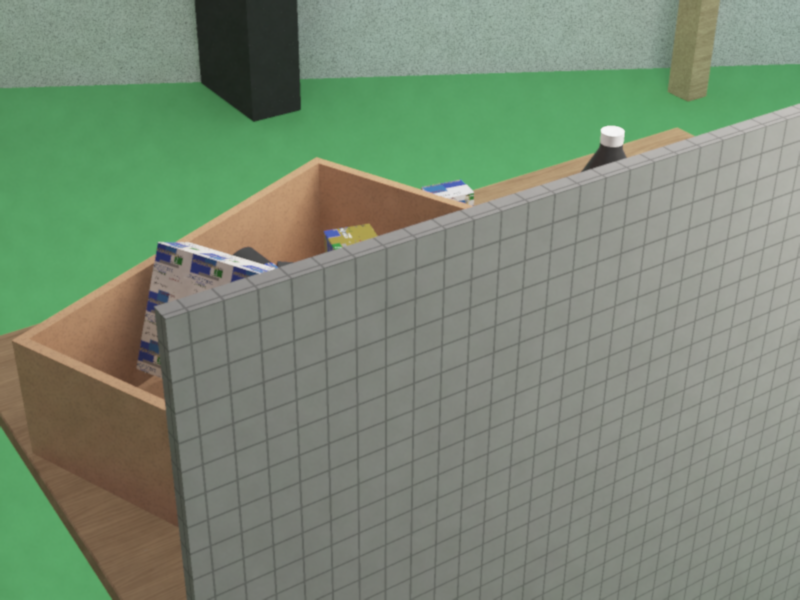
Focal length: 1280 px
further back: the spot at 151,479 or the spot at 369,167 - The spot at 369,167.
true distance the spot at 267,207 to the spot at 151,479 - 0.51 meters.
depth to the spot at 105,152 - 4.46 meters.
dist the spot at 171,523 to the spot at 369,167 - 2.97 meters.
the spot at 790,274 distance from lens - 1.40 meters.
the spot at 267,207 camera distance - 1.85 meters.
the spot at 105,152–the spot at 790,274 distance - 3.42 meters.
the spot at 171,523 depth value - 1.50 meters.
